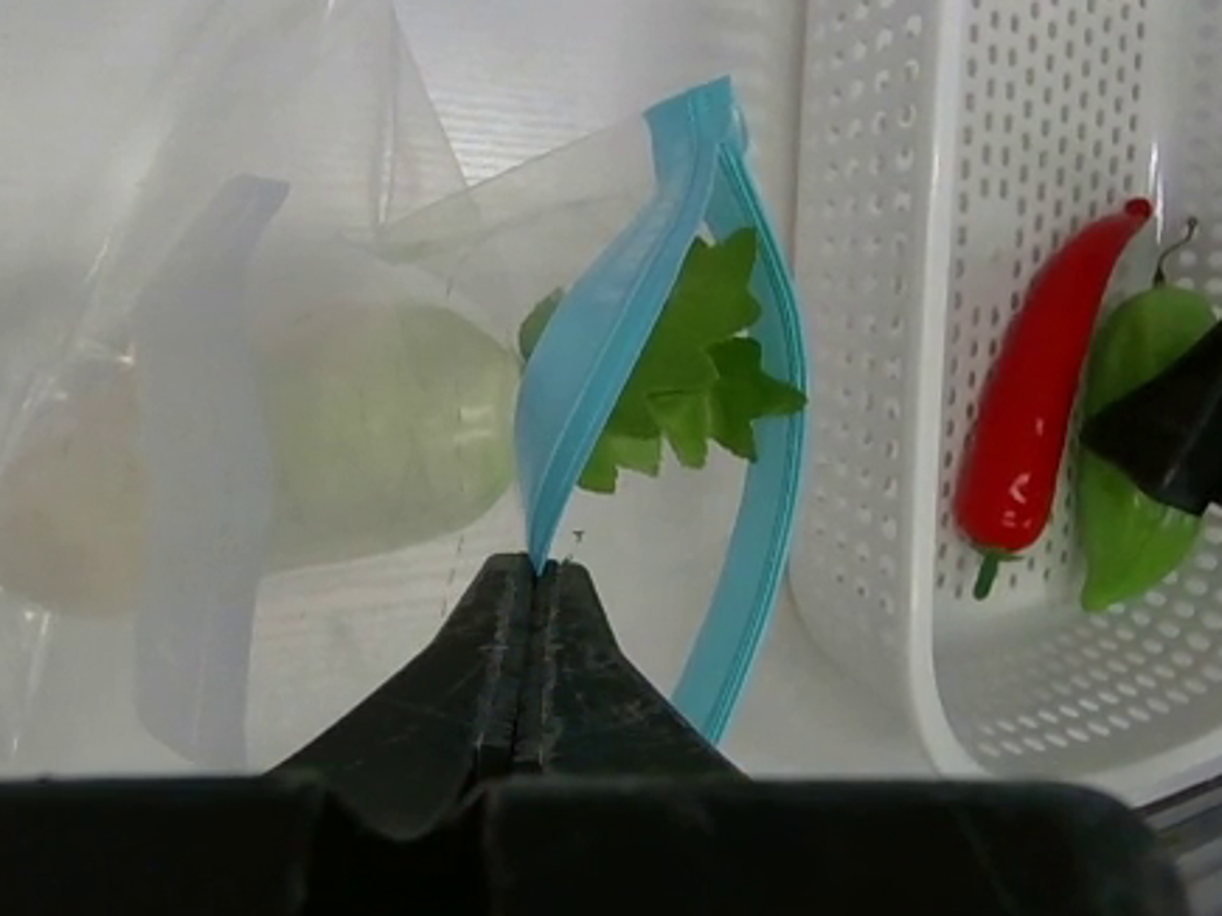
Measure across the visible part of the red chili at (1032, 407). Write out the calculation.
Real size ≈ 13.6 cm
Edges: (983, 551), (1096, 222)
Size in the image = √((1096 - 983)² + (551 - 222)²) = 348 px
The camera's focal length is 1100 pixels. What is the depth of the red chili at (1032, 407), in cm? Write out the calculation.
Distance from the camera = focal length · real size / size in the image = 1100 · 13.6 / 348 = 43.0 cm
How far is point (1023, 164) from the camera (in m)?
0.412
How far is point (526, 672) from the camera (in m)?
0.102
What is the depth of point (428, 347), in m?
0.305
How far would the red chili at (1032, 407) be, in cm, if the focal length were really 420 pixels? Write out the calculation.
Distance from the camera = focal length · real size / size in the image = 420 · 13.6 / 348 = 16.4 cm
